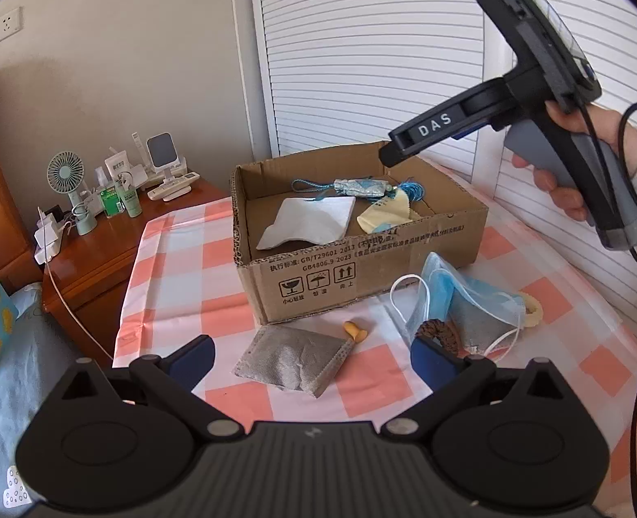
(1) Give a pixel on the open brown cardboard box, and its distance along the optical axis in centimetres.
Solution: (316,278), 26 centimetres
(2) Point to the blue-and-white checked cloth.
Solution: There isn't a blue-and-white checked cloth in this view.
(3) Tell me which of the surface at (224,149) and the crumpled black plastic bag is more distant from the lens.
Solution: This image doesn't seem to have a crumpled black plastic bag in it.
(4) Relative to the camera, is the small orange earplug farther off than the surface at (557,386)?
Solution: yep
